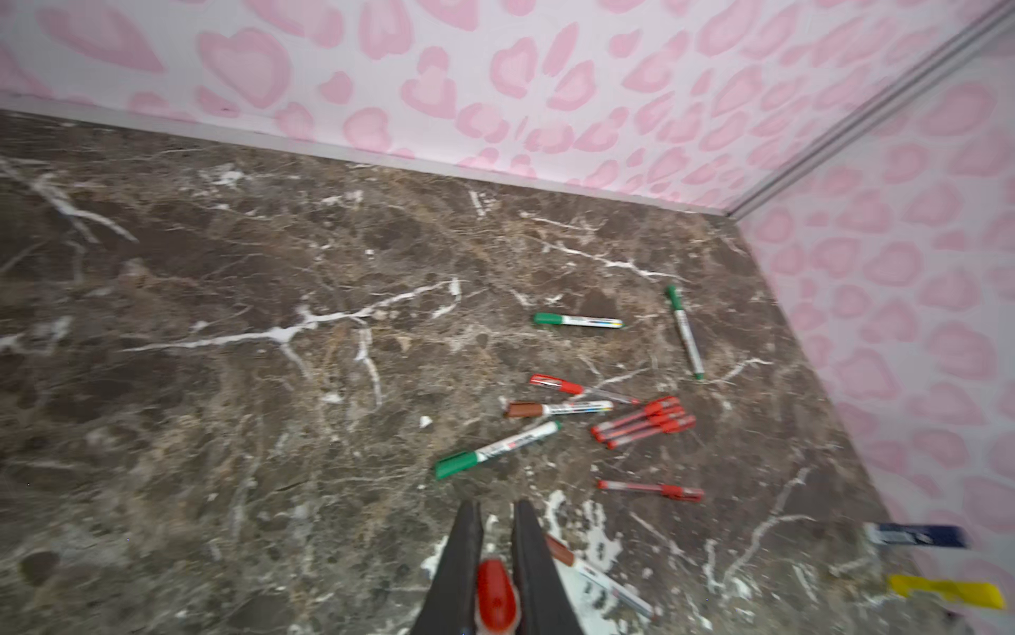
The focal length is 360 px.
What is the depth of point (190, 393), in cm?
26.6
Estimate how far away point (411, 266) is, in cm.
38.9
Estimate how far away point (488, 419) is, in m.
0.355
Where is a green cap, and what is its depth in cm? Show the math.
Location: (460, 461)
Endpoints: (434, 472), (475, 455)
Size in the image = √((475 - 434)² + (472 - 455)²) = 44 px
Real size ≈ 3.9 cm
Distance = focal length · real size / size in the image = 360 · 3.9 / 44 = 31.9 cm
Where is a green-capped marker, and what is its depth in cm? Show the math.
Location: (671, 289)
Endpoints: (670, 285), (701, 379)
Size in the image = √((701 - 670)² + (379 - 285)²) = 99 px
Real size ≈ 14.1 cm
Distance = focal length · real size / size in the image = 360 · 14.1 / 99 = 51.3 cm
